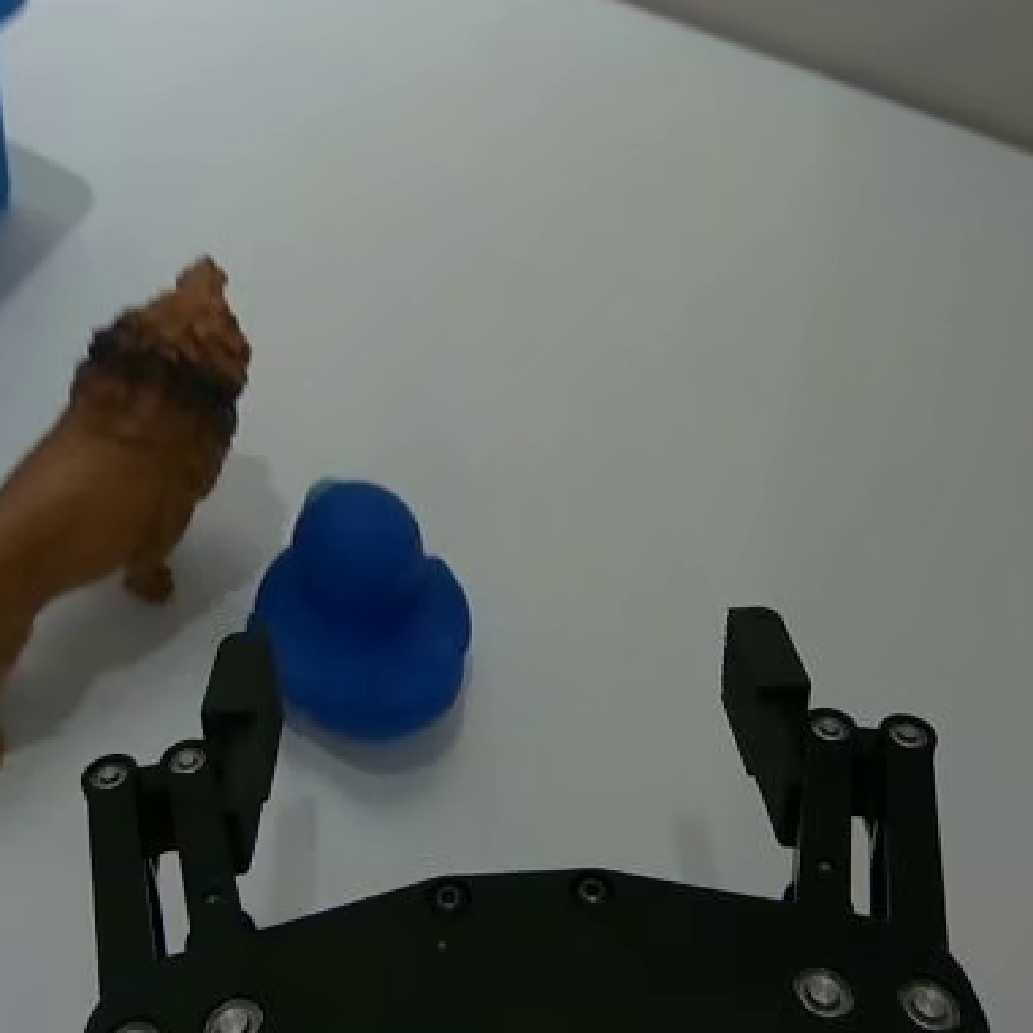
> In this image, is the blue duck narrower than 2.7 centimetres? (Y/N)
N
> camera to the brown lion distance pls
Report lengths in centimetres.
20.3 centimetres
